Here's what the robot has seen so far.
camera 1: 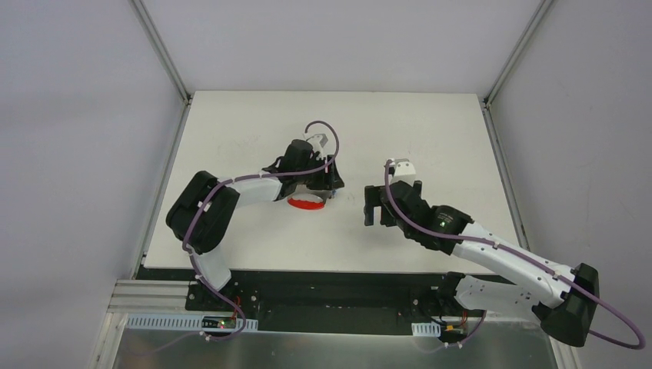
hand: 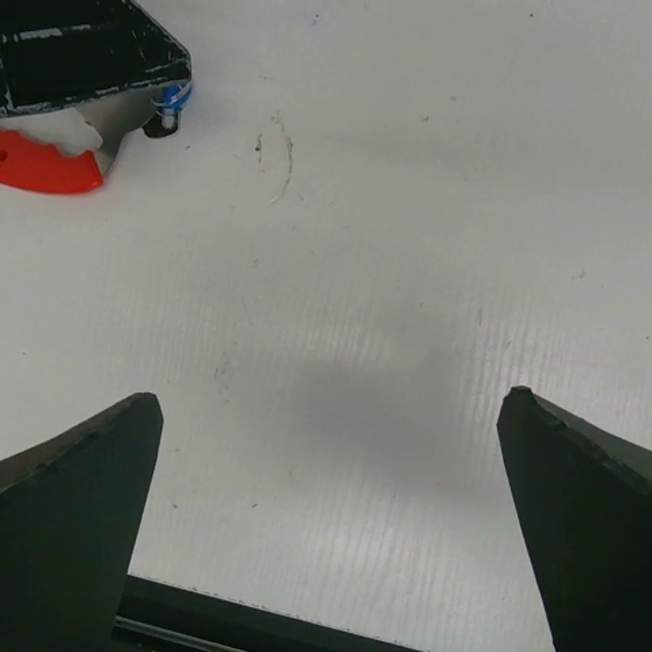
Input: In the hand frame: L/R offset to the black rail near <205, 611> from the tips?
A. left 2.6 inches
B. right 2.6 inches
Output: A
